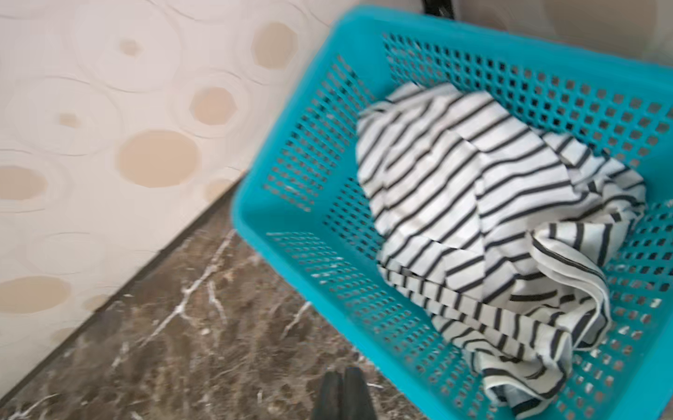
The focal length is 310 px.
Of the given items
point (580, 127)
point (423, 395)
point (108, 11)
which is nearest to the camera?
point (423, 395)

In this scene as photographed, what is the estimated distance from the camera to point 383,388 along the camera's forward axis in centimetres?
33.0

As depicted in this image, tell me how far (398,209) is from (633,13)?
0.227m

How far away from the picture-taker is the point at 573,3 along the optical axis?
0.265 meters

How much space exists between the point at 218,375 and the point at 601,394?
1.371 ft

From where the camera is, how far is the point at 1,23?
27.9 centimetres

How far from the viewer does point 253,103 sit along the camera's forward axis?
45.3 centimetres

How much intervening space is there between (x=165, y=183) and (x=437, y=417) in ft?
1.513

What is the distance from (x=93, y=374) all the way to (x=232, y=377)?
32.0 cm

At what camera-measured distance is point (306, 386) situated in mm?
371

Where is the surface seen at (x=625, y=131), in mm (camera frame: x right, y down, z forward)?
(223, -57, 236)

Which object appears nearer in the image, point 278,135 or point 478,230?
point 478,230

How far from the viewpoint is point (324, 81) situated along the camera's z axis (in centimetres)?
35.0

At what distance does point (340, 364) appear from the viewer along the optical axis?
1.177 feet

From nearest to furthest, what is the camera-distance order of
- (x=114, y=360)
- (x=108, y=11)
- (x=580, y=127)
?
(x=580, y=127) → (x=108, y=11) → (x=114, y=360)

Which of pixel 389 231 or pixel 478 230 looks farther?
pixel 389 231

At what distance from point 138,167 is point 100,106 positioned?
9.9 cm

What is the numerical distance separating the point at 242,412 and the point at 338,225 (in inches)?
9.91

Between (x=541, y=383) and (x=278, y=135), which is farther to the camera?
(x=278, y=135)

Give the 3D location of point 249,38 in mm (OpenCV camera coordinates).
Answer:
(-105, -195, 382)

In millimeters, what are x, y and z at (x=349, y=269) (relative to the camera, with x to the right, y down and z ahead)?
(15, 62, 350)

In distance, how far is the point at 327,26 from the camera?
1.350 ft

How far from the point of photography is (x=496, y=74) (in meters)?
0.275
